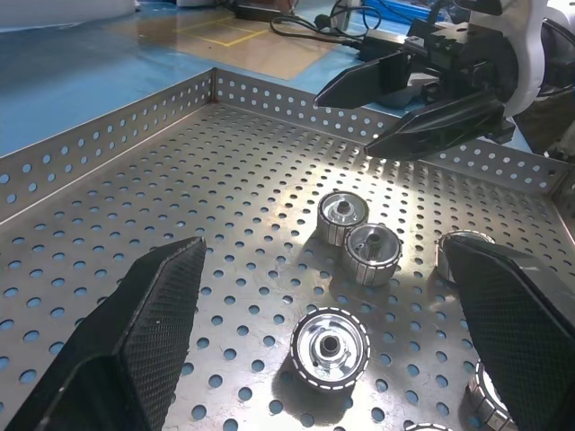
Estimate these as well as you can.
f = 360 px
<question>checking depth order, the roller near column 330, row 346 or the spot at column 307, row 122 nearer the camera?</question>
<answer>The roller near column 330, row 346.</answer>
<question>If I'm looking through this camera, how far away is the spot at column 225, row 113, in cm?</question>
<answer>39.6 cm.</answer>
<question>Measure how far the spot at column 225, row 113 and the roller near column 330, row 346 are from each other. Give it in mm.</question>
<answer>303 mm.</answer>
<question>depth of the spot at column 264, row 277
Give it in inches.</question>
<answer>8.6 in.</answer>
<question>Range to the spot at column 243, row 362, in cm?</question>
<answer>17.3 cm.</answer>
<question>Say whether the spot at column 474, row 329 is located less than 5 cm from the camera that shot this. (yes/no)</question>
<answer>No.</answer>
